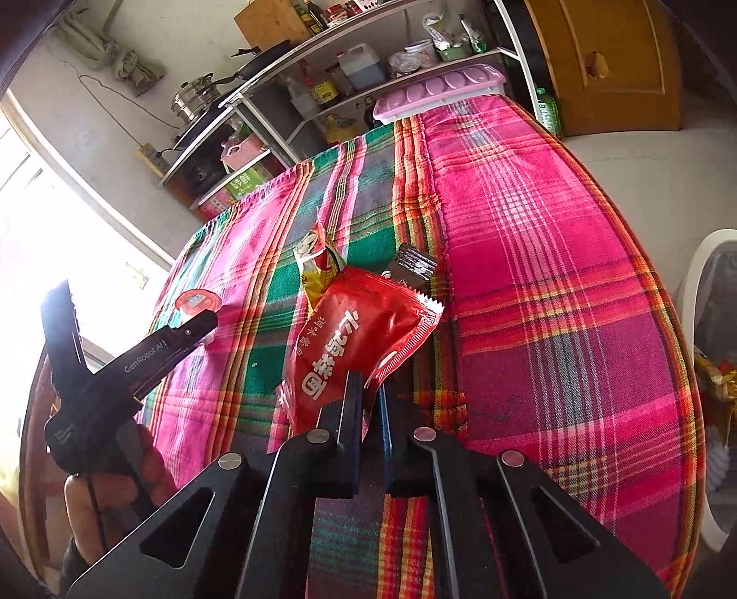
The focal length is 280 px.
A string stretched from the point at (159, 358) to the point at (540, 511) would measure 20.3 cm.
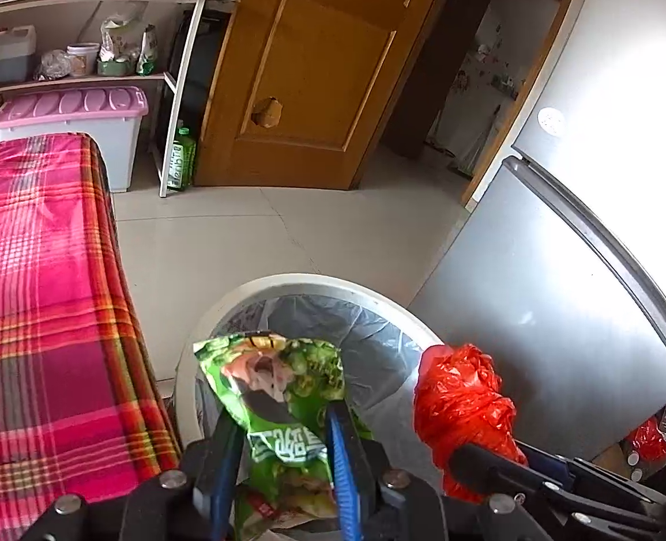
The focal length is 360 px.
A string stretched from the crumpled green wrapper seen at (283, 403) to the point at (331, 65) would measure 138.9 cm.
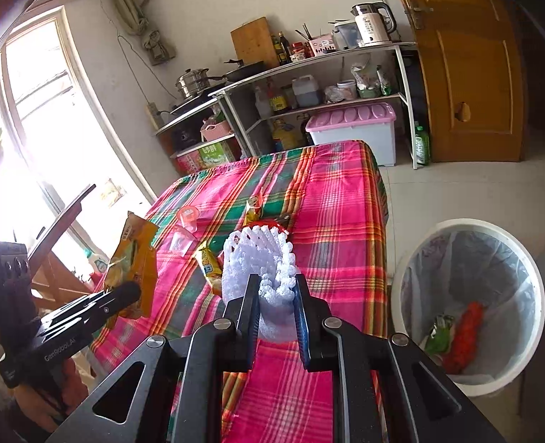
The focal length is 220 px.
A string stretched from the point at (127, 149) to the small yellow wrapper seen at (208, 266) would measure 155.0 cm.
